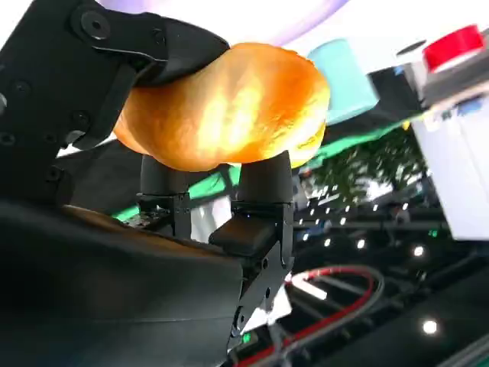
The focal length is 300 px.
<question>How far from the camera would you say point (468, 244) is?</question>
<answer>Around 4.311 meters.</answer>
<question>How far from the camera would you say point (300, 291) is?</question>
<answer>Around 5.298 meters.</answer>
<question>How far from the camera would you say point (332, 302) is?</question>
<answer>Around 4.812 meters.</answer>
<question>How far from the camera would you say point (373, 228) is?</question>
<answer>Around 5.147 meters.</answer>
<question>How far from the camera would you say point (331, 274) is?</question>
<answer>Around 5.397 meters.</answer>
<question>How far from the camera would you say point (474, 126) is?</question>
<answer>Around 1.846 meters.</answer>
